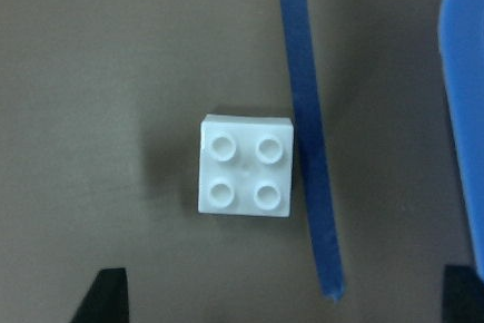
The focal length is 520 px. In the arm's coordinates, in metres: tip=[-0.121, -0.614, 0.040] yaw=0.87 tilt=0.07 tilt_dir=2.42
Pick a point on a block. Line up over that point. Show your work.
Block: at (246, 152)
Going straight down, the gripper lands at: (280, 231)
Error right in the image ≈ -0.013 m
Error up in the image ≈ 0.035 m
Image right, in the arm's axes = (cos(yaw), sin(yaw)) = (cos(0.87), sin(0.87)) = (0.645, 0.764)
Image up, in the arm's axes = (-sin(yaw), cos(yaw)) = (-0.764, 0.645)
Move = error right · image right + error up · image up = -0.013 · (0.645, 0.764) + 0.035 · (-0.764, 0.645) = (-0.035, 0.013) m
Target = tip + move = (-0.121, -0.614) + (-0.035, 0.013) = (-0.156, -0.601) m
Length of the move = √((-0.035)² + 0.013²) = 0.037 m
Already lined up (within 0.02 m)? 0.037 ≥ 0.02, so no
